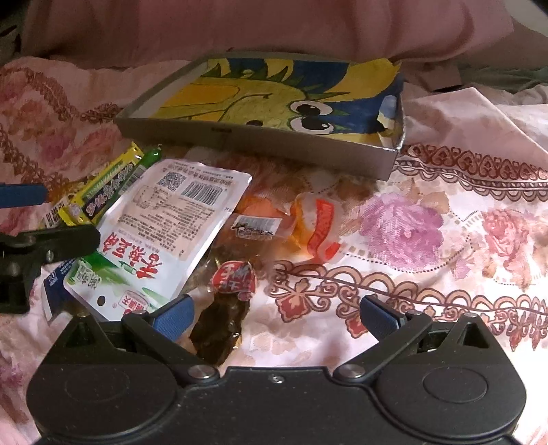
Q: Distance of the shallow grey box at <239, 136> from the lens? A rough figure will do. Tell me briefly.
A: From the lens, the shallow grey box at <239, 136> is about 23 cm away.
Q: Distance of the white pouch at <171, 232> from the lens? A rough figure will do. Tell me briefly.
A: From the lens, the white pouch at <171, 232> is about 17 cm away.
Q: Distance of the orange packet at <319, 226> from the lens? A rough figure will do. Tell me briefly.
A: From the lens, the orange packet at <319, 226> is about 17 cm away.
Q: Distance of the red label at <233, 277> from the lens? A rough figure will do. Tell me briefly.
A: From the lens, the red label at <233, 277> is about 15 cm away.
